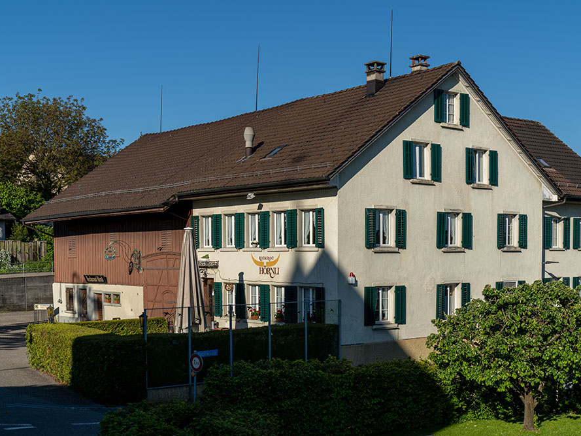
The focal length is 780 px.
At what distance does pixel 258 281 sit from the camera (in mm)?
26846

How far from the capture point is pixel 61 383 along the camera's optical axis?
2242 centimetres

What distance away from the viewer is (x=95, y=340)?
2039 centimetres

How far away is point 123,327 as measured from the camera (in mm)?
26236

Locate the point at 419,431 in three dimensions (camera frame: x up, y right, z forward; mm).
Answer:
(-5532, 3333, 20128)

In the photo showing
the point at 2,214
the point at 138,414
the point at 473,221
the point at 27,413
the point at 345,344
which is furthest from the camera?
the point at 2,214

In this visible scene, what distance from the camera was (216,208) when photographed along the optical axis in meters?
28.6

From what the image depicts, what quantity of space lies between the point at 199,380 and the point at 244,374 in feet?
16.4

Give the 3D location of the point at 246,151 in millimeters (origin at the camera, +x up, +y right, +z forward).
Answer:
(2476, -1667, 29260)

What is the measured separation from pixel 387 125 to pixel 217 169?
7.38 metres

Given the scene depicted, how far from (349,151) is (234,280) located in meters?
6.73

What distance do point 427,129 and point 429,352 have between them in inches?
300

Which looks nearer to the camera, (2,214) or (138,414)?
(138,414)

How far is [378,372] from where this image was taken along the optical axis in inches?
758

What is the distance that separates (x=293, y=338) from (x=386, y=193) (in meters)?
5.88

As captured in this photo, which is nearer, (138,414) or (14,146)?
(138,414)

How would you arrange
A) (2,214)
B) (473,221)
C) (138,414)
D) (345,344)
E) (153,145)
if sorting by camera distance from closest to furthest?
1. (138,414)
2. (345,344)
3. (473,221)
4. (153,145)
5. (2,214)

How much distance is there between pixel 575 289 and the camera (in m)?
21.0

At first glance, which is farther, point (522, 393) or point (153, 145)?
point (153, 145)

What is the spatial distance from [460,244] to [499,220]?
244cm

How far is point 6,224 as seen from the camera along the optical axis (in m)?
56.8

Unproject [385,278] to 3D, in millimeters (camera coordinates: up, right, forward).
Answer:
(-1958, 3086, 25335)

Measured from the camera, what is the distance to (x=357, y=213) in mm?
24567
